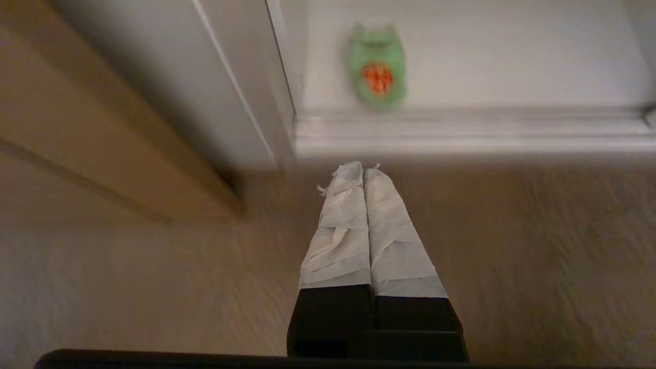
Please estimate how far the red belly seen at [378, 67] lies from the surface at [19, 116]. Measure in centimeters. 54.6 cm
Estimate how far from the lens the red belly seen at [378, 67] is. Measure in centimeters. 65.4 cm
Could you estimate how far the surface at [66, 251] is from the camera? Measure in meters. 0.707 m
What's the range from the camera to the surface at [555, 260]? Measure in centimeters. 66.2 cm
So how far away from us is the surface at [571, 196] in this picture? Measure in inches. 27.7 in
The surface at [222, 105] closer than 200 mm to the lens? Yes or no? no
